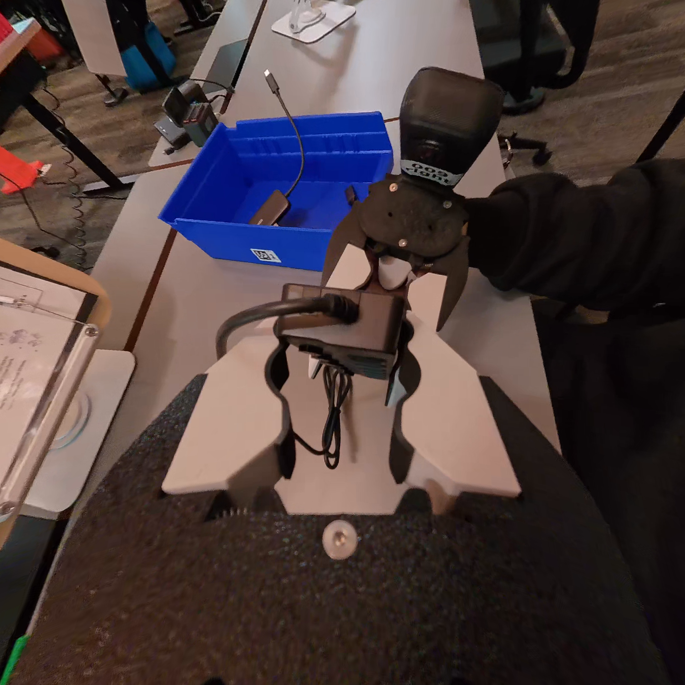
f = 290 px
From the viewpoint of this photo, the thin bundled lead @ <333, 407> is 33.5 cm away.
Of the counter @ <237, 296> and the blue bin @ <282, 178>, the more distant from the viewpoint is the blue bin.
Of the spot at pixel <660, 335> and the spot at pixel <623, 131>, the one nearer the lens is the spot at pixel <660, 335>.
